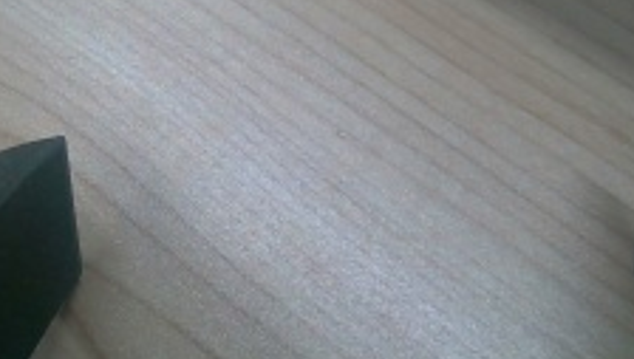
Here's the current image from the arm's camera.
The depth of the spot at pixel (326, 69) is 4.2 inches.
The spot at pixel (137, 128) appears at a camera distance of 3.9 inches.
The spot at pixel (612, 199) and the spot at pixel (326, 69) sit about 2.0 inches from each other.
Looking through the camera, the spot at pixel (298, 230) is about 3.7 inches away.
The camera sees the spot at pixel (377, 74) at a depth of 4.2 inches.
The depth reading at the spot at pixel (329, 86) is 4.1 inches.
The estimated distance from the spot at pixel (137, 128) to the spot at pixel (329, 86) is 1.3 inches.
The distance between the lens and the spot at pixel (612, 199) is 3.8 inches.
